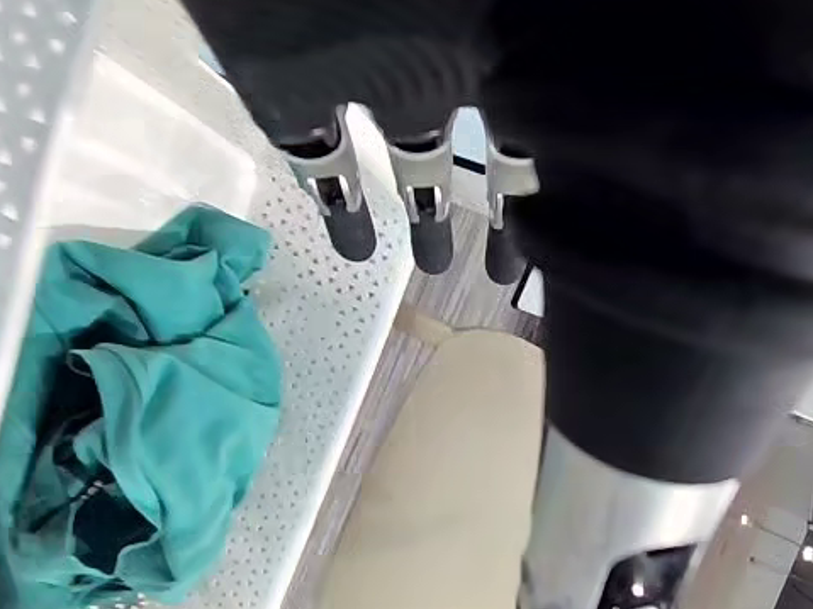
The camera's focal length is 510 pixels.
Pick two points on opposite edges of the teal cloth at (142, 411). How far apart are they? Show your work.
Actual size ~ 25.2 cm
Endpoints: (92, 602), (196, 207)
Apparent size = sqrt((196 - 92)**2 + (602 - 207)**2) = 408 px
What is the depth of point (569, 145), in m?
0.048
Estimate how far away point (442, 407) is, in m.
0.415
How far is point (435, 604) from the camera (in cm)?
42.0
